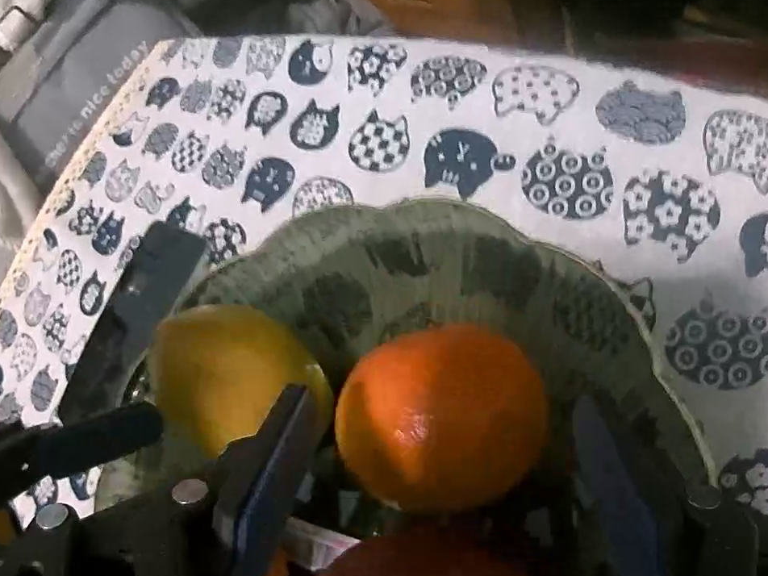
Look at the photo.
For the large orange at [442, 417], the width is 0.062 m.
Between the large orange at [442, 417] and the yellow fruit at [222, 366], the object deeper in the scene is the yellow fruit.
